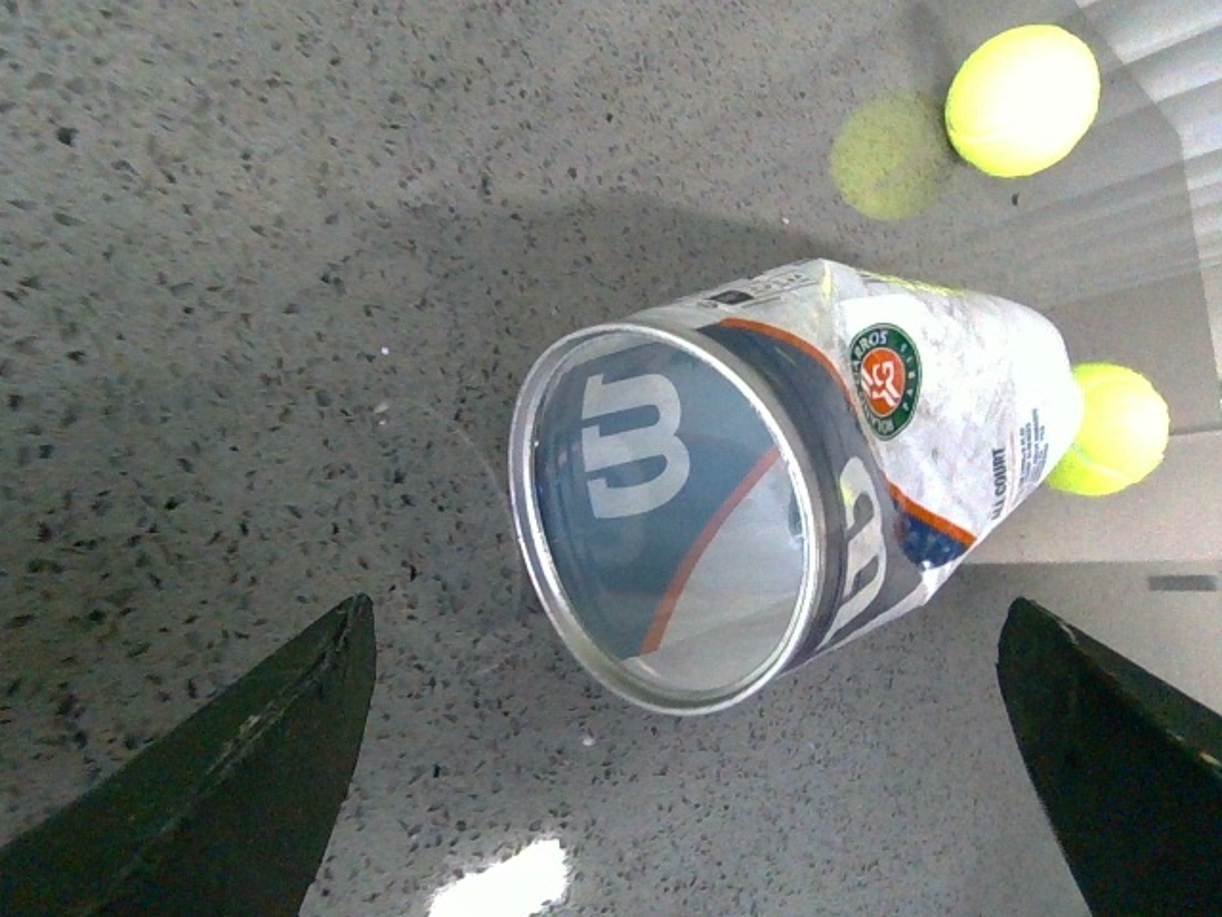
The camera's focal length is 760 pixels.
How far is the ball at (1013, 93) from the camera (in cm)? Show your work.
Physical size ≈ 6.5 cm
Opposite edges: (967, 62), (1080, 138)
Size in pixels = √((1080 − 967)² + (138 − 62)²) = 136 px
Distance from the camera = focal length × physical size / size in pixels = 760 × 6.5 / 136 = 36.3 cm
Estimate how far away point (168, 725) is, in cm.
11.8
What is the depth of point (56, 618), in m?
0.110
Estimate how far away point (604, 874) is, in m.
0.176
